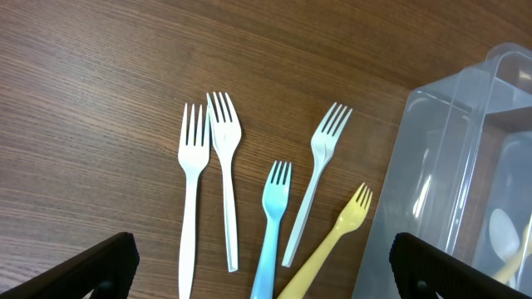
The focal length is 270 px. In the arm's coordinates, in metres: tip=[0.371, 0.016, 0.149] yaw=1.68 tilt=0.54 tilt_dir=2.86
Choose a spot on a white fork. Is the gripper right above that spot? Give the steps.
White fork: at (226, 124)
Spot straight below the gripper: (226, 193)
Error right in the image ≈ -0.001 m
Error up in the image ≈ 0.063 m
Image right, in the arm's axes = (cos(yaw), sin(yaw)) = (cos(1.68), sin(1.68)) = (-0.109, 0.994)
Image up, in the arm's axes = (-sin(yaw), cos(yaw)) = (-0.994, -0.109)
Move = error right * image right + error up * image up = -0.001 * (-0.109, 0.994) + 0.063 * (-0.994, -0.109) = (-0.063, -0.008) m
Target = tip + move = (0.371, 0.016) + (-0.063, -0.008) = (0.308, 0.008) m
Length of the move = sqrt((-0.063)^2 + (-0.008)^2) = 0.064 m
Lined up (within 0.02 m)? 0.064 >= 0.02, so no
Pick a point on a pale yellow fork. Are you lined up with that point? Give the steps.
Pale yellow fork: at (353, 213)
Spot straight below the gripper: (226, 193)
Error right in the image ≈ 0.127 m
Error up in the image ≈ -0.022 m
Image right, in the arm's axes = (cos(yaw), sin(yaw)) = (cos(1.68), sin(1.68)) = (-0.109, 0.994)
Image up, in the arm's axes = (-sin(yaw), cos(yaw)) = (-0.994, -0.109)
Move = error right * image right + error up * image up = 0.127 * (-0.109, 0.994) + (-0.022) * (-0.994, -0.109) = (0.008, 0.129) m
Target = tip + move = (0.371, 0.016) + (0.008, 0.129) = (0.379, 0.145) m
Length of the move = sqrt(0.008^2 + 0.129^2) = 0.129 m
Lined up (within 0.02 m)? 0.129 >= 0.02, so no
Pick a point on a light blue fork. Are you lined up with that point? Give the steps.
Light blue fork: at (278, 183)
Spot straight below the gripper: (226, 193)
Error right in the image ≈ 0.049 m
Error up in the image ≈ 0.009 m
Image right, in the arm's axes = (cos(yaw), sin(yaw)) = (cos(1.68), sin(1.68)) = (-0.109, 0.994)
Image up, in the arm's axes = (-sin(yaw), cos(yaw)) = (-0.994, -0.109)
Move = error right * image right + error up * image up = 0.049 * (-0.109, 0.994) + 0.009 * (-0.994, -0.109) = (-0.014, 0.048) m
Target = tip + move = (0.371, 0.016) + (-0.014, 0.048) = (0.357, 0.064) m
Length of the move = sqrt((-0.014)^2 + 0.048^2) = 0.050 m
Lined up (within 0.02 m)? 0.050 >= 0.02, so no
